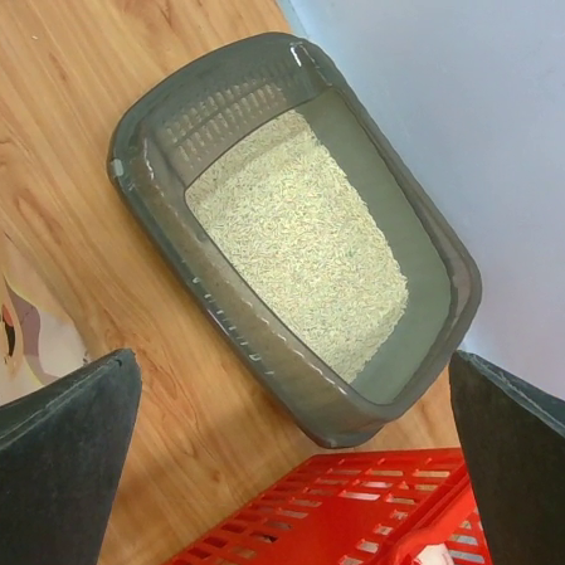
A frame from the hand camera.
How broad is the litter box?
[A] 0.34 meters
[B] 0.49 meters
Answer: [A] 0.34 meters
Need depth of the litter box from the camera.
[A] 0.48 meters
[B] 1.10 meters
[C] 0.72 meters
Answer: [A] 0.48 meters
Let me know the depth of the red basket.
[A] 0.35 meters
[B] 0.13 meters
[C] 0.08 meters
[D] 0.21 meters
Answer: [A] 0.35 meters
